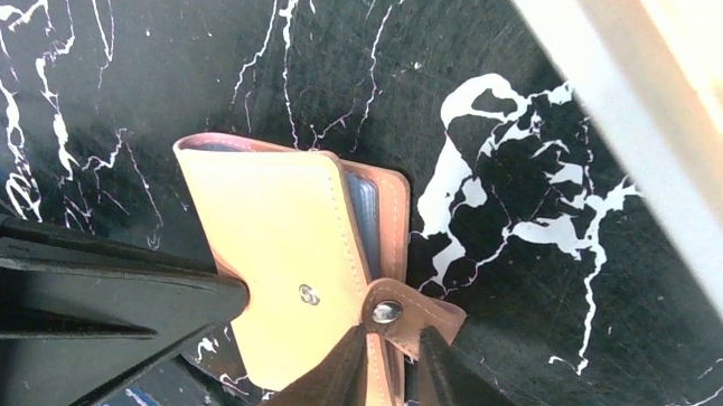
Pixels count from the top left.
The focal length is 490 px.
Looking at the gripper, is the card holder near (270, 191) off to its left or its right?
Relative to my fingers, the card holder near (270, 191) is on my left.
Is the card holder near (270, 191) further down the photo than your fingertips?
Nope.
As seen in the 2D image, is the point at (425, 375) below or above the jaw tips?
In the 2D image, the point at (425, 375) is below the jaw tips.
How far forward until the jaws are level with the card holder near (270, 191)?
The forward offset of the card holder near (270, 191) from the gripper's fingertips along the gripper's pointing direction is 2.7 centimeters.
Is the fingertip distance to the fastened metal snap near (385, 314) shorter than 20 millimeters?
Yep.
